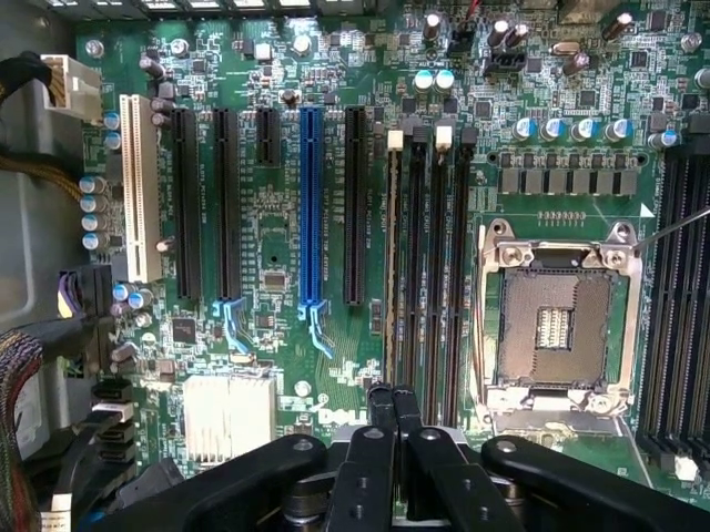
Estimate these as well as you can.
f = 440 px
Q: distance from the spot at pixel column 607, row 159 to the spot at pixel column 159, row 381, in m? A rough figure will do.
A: 0.24 m
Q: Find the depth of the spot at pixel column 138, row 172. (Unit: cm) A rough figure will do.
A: 20 cm
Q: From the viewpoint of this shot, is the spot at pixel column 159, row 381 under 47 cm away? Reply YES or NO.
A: YES
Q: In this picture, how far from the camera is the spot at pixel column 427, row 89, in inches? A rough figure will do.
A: 8 in
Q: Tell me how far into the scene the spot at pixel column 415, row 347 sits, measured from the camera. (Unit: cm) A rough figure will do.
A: 21 cm
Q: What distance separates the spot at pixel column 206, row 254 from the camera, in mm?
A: 214 mm
